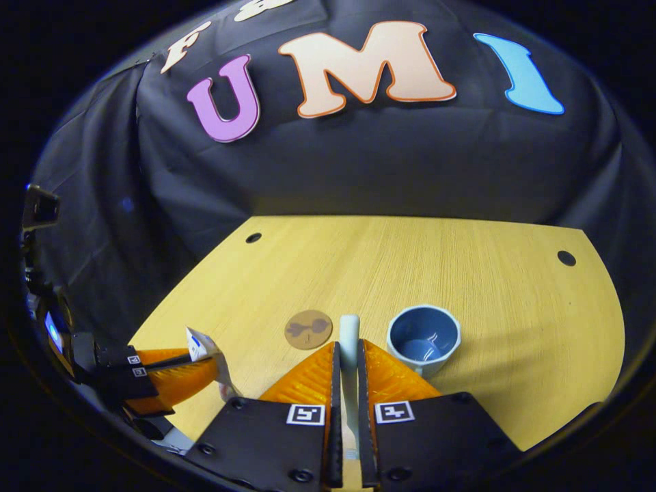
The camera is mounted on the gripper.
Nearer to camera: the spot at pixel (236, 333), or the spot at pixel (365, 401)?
spot at pixel (365, 401)
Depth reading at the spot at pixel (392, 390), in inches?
2.9
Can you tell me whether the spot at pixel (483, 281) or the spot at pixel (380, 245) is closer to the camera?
spot at pixel (483, 281)
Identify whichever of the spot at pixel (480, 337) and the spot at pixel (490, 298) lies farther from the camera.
spot at pixel (490, 298)
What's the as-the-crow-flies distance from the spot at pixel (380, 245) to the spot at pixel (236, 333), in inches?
15.1
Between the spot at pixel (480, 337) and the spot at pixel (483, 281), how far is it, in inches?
5.3
